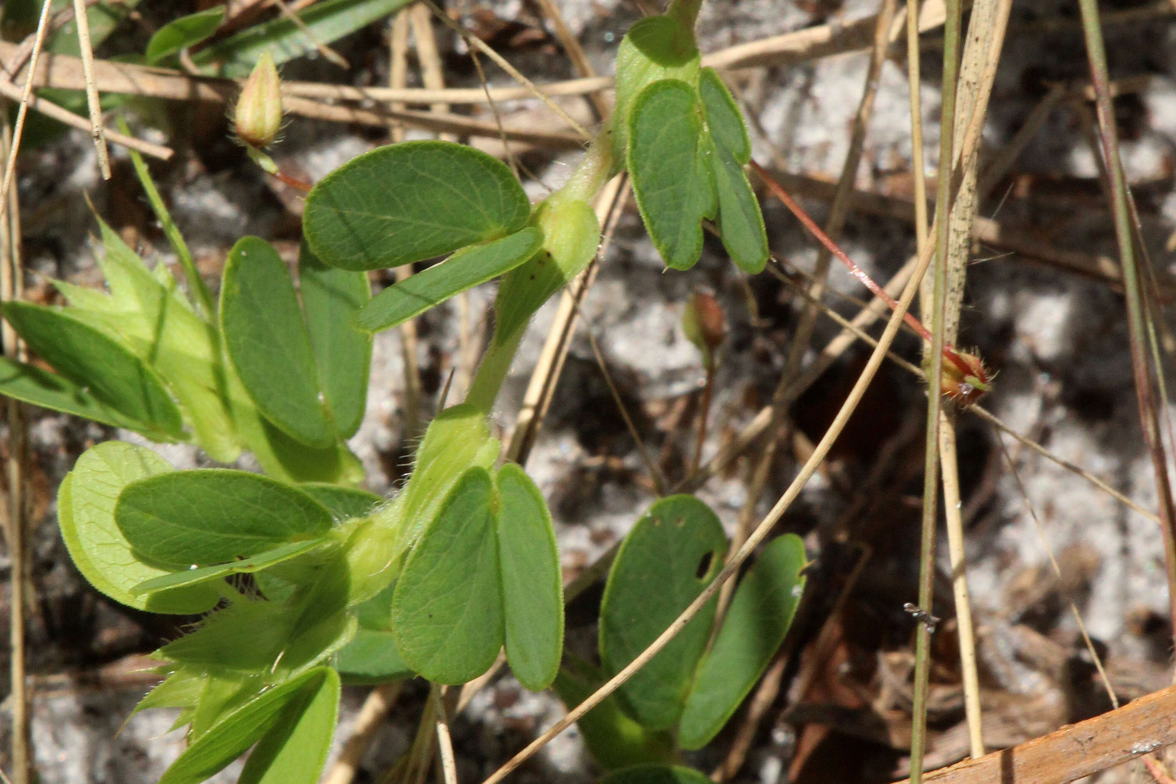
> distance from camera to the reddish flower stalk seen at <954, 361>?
About 14.2 centimetres.
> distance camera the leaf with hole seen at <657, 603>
Around 14.8 centimetres.
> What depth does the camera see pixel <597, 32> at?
Around 17.3 centimetres.
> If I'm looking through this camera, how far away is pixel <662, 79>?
Approximately 13.1 centimetres.
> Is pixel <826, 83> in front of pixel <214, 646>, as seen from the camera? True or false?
False
